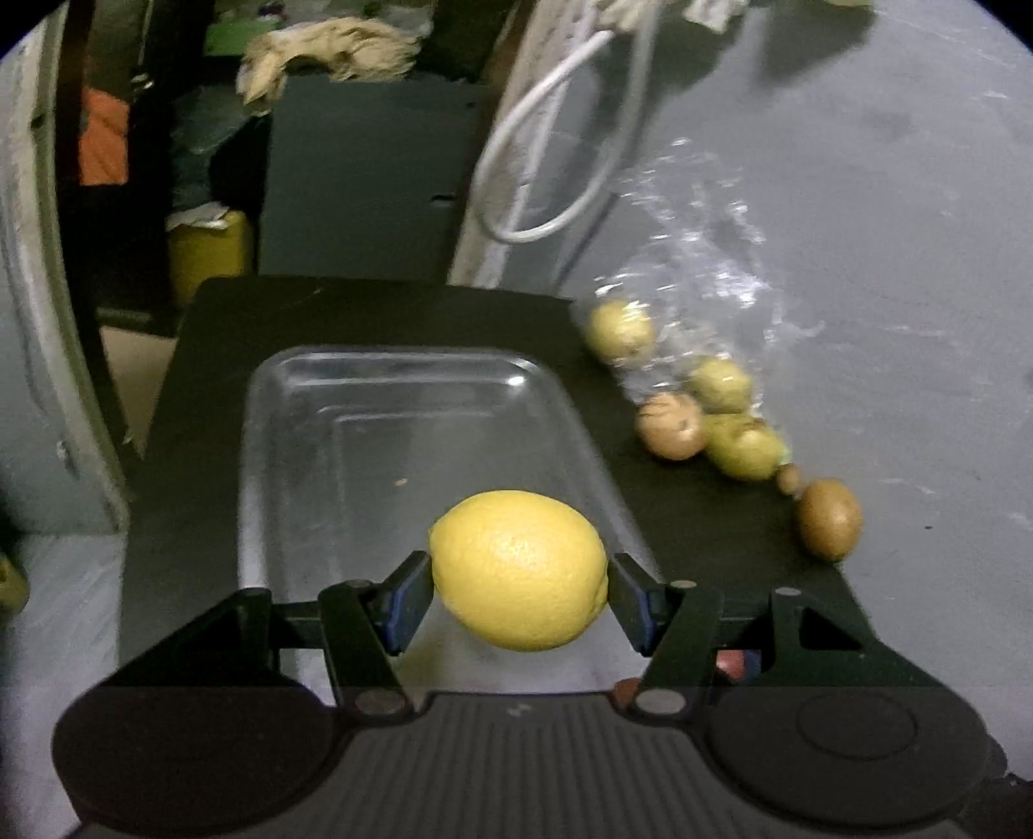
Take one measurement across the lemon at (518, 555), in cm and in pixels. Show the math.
Real size ≈ 5.2 cm
Edge pixels: (518, 490), (518, 650)
Apparent size = 650 - 490 = 160 px
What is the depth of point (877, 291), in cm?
28.4
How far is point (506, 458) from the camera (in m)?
0.29
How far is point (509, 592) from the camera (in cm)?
13.6
